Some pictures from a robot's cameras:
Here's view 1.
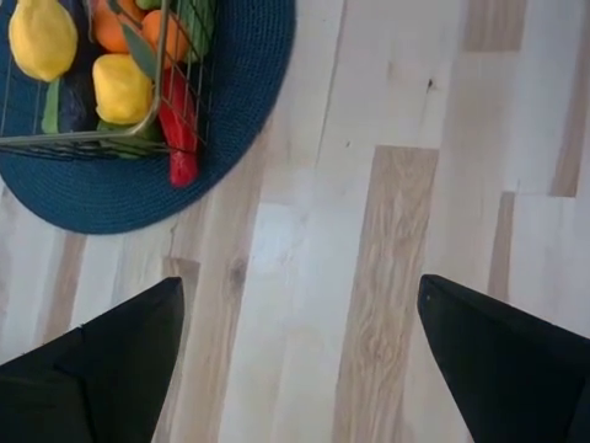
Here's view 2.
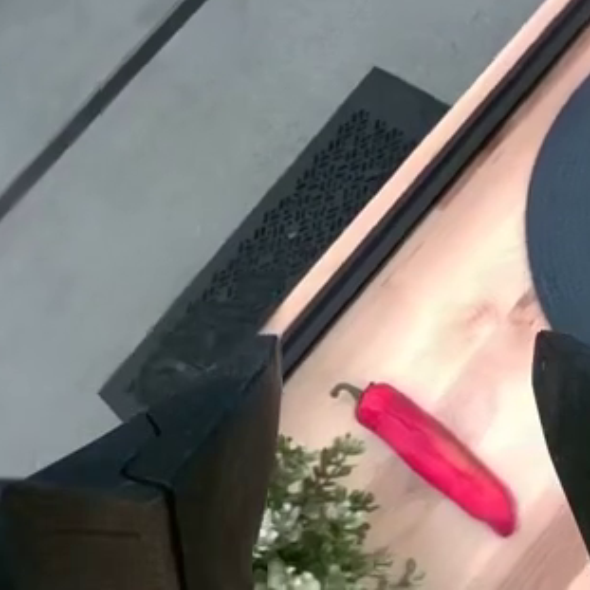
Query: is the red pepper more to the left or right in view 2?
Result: Right
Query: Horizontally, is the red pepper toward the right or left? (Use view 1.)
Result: Left
